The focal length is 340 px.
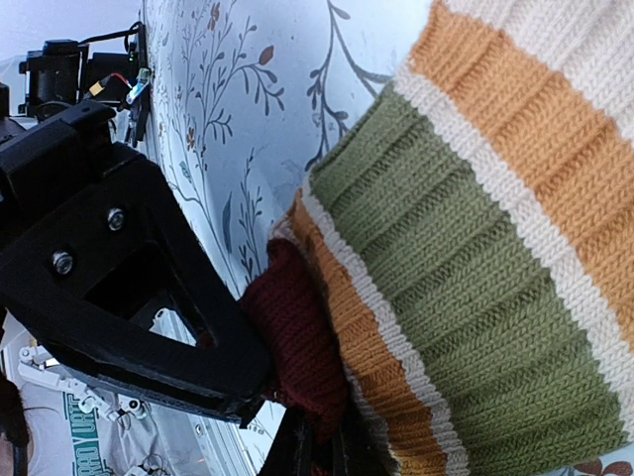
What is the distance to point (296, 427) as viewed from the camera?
0.241 ft

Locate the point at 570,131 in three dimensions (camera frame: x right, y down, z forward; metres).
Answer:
(0.038, -0.016, 0.039)

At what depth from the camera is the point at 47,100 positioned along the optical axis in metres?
0.262

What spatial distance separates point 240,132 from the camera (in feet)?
0.460

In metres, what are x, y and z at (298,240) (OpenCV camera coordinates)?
(-0.006, 0.001, 0.094)

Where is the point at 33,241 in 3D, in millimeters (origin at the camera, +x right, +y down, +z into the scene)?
(-77, 2, 68)

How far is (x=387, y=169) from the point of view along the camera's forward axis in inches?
2.64

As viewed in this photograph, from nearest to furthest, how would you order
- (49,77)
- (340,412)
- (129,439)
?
(340,412)
(49,77)
(129,439)

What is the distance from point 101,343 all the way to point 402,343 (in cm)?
7.1

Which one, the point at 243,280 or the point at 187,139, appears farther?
the point at 187,139

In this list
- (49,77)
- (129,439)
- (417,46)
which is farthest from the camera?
(129,439)

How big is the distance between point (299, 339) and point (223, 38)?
0.154 m

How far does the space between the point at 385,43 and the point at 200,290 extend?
82mm

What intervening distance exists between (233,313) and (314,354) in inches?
0.94

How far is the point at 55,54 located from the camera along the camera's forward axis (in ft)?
0.798

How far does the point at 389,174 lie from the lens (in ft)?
0.220

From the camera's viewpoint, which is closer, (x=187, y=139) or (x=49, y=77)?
(x=187, y=139)

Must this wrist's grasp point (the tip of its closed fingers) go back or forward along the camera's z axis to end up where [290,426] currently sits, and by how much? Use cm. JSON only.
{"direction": "back", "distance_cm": 2.0}

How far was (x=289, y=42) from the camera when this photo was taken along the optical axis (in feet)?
0.352

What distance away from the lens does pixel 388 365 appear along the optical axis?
0.070 metres

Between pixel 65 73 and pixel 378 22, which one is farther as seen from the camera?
pixel 65 73

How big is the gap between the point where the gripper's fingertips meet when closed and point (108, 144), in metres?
0.112

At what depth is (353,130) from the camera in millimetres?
74

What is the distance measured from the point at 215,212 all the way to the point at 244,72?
0.234 feet

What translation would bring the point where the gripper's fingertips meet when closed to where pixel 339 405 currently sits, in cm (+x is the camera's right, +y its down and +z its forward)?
(0.4, -0.9, -1.5)

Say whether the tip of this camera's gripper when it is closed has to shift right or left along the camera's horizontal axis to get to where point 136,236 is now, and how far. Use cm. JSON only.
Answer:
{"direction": "left", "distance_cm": 5.9}
